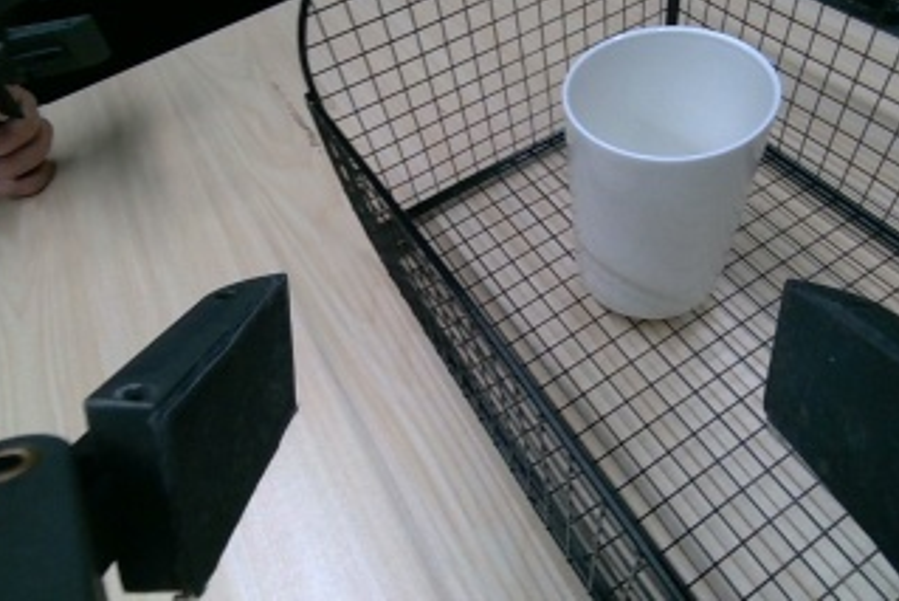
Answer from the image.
[INFO] viewer distance to the white cup: 7.5 inches.
[INFO] breadth of the white cup: 2.6 inches.
[INFO] true length of the white cup: 4.5 inches.
